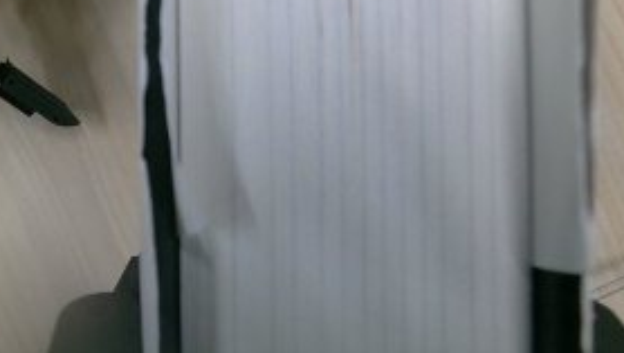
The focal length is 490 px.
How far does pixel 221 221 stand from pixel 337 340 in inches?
0.82

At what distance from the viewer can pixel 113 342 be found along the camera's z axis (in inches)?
2.62

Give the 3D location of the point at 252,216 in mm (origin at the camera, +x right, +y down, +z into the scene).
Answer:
(-8, 5, 61)

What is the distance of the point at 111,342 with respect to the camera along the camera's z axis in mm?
66

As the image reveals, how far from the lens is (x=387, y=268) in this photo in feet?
0.20

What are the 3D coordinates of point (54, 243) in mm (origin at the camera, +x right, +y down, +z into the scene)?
(-134, 35, 240)

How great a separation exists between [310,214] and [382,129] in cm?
1.4

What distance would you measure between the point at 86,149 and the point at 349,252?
223 mm

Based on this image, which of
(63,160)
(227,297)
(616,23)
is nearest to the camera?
(227,297)

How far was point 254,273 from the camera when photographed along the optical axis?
61 millimetres

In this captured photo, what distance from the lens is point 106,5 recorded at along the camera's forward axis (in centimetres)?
25.2

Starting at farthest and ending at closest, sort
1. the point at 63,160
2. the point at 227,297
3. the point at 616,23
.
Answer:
1. the point at 616,23
2. the point at 63,160
3. the point at 227,297

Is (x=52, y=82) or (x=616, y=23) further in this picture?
(x=616, y=23)

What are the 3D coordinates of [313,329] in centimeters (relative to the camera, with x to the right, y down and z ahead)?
(0.0, 1.9, 6.1)

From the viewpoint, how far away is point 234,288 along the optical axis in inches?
2.39

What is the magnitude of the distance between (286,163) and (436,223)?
0.02 m

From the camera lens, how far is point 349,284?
0.201ft

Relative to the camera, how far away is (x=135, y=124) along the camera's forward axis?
0.25 m

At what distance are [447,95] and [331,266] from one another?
2.5cm

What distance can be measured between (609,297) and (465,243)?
0.25 metres

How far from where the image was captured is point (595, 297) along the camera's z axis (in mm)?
261

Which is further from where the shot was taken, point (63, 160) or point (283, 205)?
point (63, 160)
